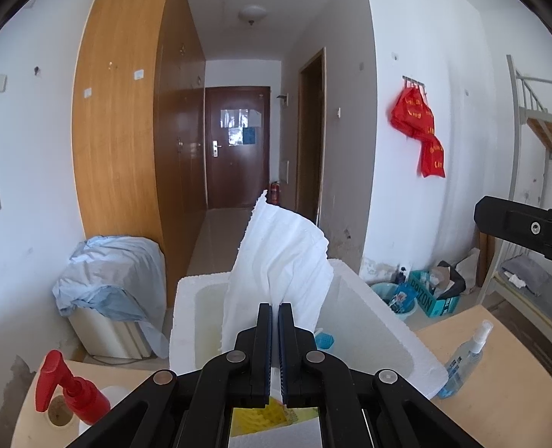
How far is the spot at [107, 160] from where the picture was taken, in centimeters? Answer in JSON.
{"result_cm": 108.0}
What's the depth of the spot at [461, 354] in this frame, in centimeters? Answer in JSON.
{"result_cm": 19.0}
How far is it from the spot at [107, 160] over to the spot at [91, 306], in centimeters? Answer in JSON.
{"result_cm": 82.2}
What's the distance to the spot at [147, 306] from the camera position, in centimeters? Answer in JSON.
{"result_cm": 100.6}
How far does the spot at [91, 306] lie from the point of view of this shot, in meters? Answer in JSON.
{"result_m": 0.792}
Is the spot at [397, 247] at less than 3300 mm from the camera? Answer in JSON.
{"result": true}
